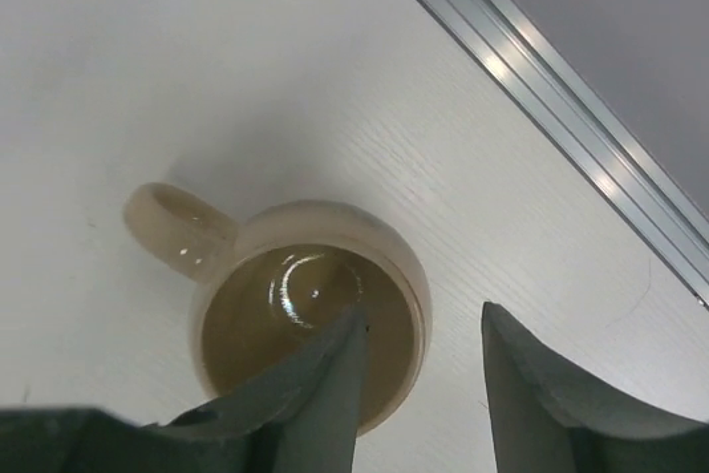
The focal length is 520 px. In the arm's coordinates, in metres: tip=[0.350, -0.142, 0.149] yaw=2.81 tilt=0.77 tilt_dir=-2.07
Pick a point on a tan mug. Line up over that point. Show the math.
Tan mug: at (275, 275)
Spot straight below the gripper: (404, 287)
Gap right in the image ≈ -0.057 m
Gap up in the image ≈ -0.006 m, ignoring height (the point only appears above the landing spot because of the viewpoint)
Image right, in the arm's axes = (cos(yaw), sin(yaw)) = (cos(2.81), sin(2.81)) = (-0.946, 0.326)
Image up, in the arm's axes = (-sin(yaw), cos(yaw)) = (-0.326, -0.946)
Move = gap right · image right + gap up · image up = -0.057 · (-0.946, 0.326) + (-0.006) · (-0.326, -0.946) = (0.056, -0.013) m
Goal = tip + move = (0.350, -0.142) + (0.056, -0.013) = (0.406, -0.155) m
Length of the move = √(0.056² + (-0.013)²) = 0.057 m
Lined up already (within 0.02 m)? 0.057 ≥ 0.02, so no
